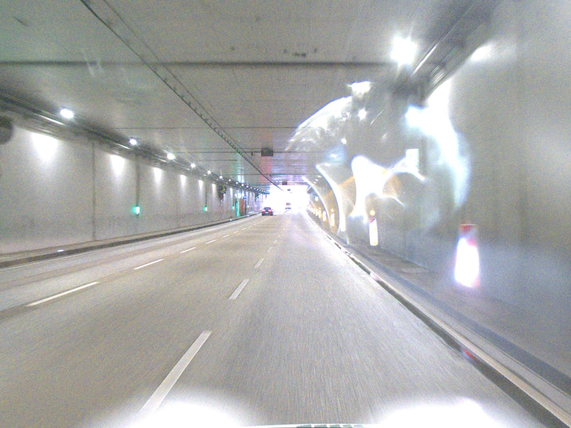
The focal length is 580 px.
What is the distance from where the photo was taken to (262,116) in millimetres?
23101

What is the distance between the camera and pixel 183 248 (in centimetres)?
2431

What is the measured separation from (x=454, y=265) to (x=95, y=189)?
746 inches

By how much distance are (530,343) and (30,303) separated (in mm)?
7885

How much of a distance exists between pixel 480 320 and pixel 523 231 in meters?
1.61

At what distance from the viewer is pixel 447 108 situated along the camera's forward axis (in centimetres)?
1260

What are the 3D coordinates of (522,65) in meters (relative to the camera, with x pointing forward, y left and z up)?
(8.41, -3.53, 2.11)

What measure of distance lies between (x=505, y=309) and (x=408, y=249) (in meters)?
9.14

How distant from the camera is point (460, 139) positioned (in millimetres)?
11688

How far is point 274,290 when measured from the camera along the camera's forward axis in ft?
38.3

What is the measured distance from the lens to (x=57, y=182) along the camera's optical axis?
73.6 ft

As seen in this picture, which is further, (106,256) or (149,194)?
(149,194)

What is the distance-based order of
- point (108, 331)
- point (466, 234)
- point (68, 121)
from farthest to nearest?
point (68, 121), point (466, 234), point (108, 331)

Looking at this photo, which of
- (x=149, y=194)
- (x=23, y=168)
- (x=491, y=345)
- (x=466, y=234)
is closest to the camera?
(x=491, y=345)

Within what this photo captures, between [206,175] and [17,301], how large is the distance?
48493 mm

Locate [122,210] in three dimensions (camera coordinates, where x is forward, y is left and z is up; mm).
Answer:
(30629, 8530, 176)

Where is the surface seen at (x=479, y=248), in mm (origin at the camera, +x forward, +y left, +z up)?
(9952, -3405, -572)

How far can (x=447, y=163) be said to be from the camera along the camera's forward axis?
41.6 feet

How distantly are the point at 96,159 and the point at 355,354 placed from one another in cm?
2269

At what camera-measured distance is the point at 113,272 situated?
48.6 feet

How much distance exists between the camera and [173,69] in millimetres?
15400

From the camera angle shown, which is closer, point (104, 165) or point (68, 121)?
point (68, 121)

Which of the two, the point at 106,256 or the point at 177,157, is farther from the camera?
the point at 177,157
